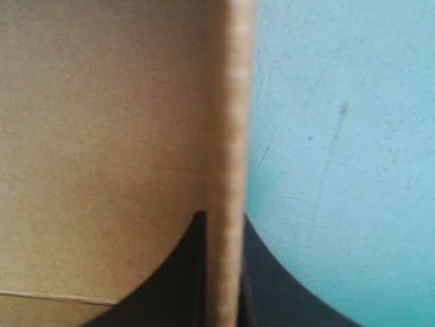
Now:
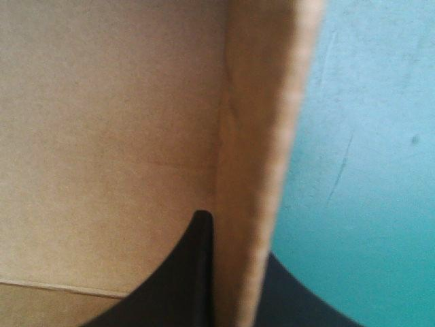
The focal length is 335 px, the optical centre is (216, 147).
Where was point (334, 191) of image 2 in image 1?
[261, 164]
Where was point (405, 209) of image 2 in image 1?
[304, 181]
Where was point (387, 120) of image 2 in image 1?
[295, 124]
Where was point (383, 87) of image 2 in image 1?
[293, 105]
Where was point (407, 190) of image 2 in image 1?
[305, 169]
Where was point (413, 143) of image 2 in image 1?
[309, 140]
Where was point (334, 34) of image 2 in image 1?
[267, 72]
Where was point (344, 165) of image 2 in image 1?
[269, 148]
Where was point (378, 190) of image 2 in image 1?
[288, 167]
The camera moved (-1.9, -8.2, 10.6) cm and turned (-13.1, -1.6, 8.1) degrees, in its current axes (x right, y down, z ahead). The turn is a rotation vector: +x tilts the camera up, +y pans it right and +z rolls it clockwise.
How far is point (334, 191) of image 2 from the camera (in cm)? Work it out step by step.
Same point in image 1: (261, 164)
Lens distortion: small
With the camera's turn undone = (261, 164) rotated by (13.1, 1.6, -8.1) degrees = (268, 80)
Parallax in y = 80 - 191 = -111 px
Pixels from centre = 80 - 147 = -67 px
Depth = (focal length * move down - pixels from centre * move ahead) / parallax = (335 * (-8.2) - (-67) * 10.6) / (-111) = (-2747 - (-710.2)) / (-111) = -2036.8 / (-111) = 18.3 cm
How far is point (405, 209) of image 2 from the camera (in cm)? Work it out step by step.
Same point in image 1: (304, 181)
Lens distortion: small
With the camera's turn undone = (304, 181) rotated by (13.1, 1.6, -8.1) degrees = (313, 91)
Parallax in y = 91 - 209 = -118 px
Pixels from centre = 91 - 147 = -56 px
Depth = (focal length * move down - pixels from centre * move ahead) / parallax = (335 * (-8.2) - (-56) * 10.6) / (-118) = (-2747 - (-593.6)) / (-118) = -2153.4 / (-118) = 18.2 cm
